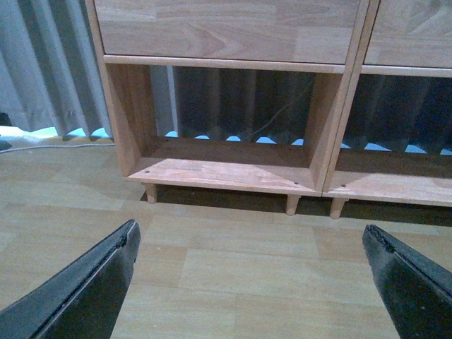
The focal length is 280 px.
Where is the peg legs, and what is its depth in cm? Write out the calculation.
Pixel: (150, 193)
Edge pixels: (149, 183), (150, 204)
Apparent span = √((150 − 149)² + (204 − 183)²) = 21 px
Real span ≈ 6.7 cm
Depth = focal length × real span ÷ apparent span = 280 × 6.7 ÷ 21 = 89.3 cm
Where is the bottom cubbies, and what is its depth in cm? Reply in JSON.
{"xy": [226, 166], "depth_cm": 93.5}
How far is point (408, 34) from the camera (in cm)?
56.5
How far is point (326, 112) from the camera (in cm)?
73.8
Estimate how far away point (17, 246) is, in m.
0.773
